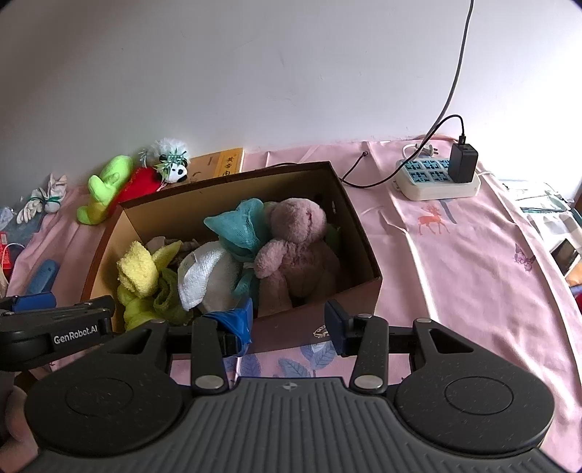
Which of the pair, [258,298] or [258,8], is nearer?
[258,298]

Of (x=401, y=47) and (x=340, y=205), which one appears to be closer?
(x=340, y=205)

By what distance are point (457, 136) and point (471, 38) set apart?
0.918 ft

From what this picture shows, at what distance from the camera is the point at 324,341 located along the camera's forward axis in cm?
29.4

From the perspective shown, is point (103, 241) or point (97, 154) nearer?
point (103, 241)

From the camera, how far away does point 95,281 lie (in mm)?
267

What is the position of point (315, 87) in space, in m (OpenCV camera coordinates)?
(0.052, -0.319, 0.517)

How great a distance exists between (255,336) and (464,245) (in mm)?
344

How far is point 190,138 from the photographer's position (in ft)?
1.898

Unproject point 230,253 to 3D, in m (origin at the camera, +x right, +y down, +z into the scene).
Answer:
(-0.069, 0.019, 0.309)

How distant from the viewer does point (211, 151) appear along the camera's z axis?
2.009 ft

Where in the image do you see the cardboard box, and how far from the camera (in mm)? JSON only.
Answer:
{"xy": [233, 189], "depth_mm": 373}

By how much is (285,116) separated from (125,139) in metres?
0.400

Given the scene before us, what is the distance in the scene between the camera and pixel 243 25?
407 mm

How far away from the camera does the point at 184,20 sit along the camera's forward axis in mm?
380

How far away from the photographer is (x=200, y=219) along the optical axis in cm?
39.6

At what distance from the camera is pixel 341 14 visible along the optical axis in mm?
397

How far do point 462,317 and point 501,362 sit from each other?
0.976 ft
